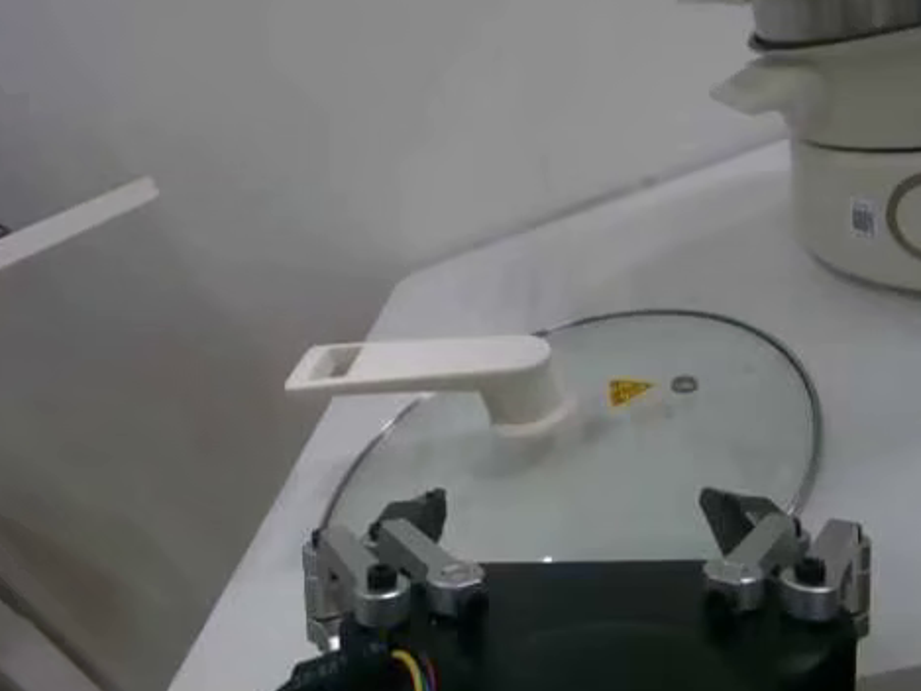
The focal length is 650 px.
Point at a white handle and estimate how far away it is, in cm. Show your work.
Pixel: (429, 368)
Endpoints: (285, 386), (562, 386)
Size in the image = 562 - 285 = 277 px
True size ≈ 14.7 cm
Distance from the camera = focal length · true size / size in the image = 650 · 14.7 / 277 = 34.5 cm
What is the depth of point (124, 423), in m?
0.91
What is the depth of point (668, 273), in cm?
52.2
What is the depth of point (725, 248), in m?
0.52
